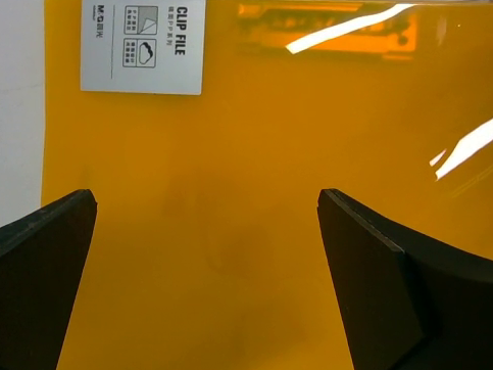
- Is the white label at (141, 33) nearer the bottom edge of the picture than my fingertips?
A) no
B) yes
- A) no
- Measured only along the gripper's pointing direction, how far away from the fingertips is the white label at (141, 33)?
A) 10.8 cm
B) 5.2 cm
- A) 10.8 cm
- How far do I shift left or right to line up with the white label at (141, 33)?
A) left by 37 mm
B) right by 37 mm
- A) left by 37 mm
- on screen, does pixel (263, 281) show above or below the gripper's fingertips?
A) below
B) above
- A) below
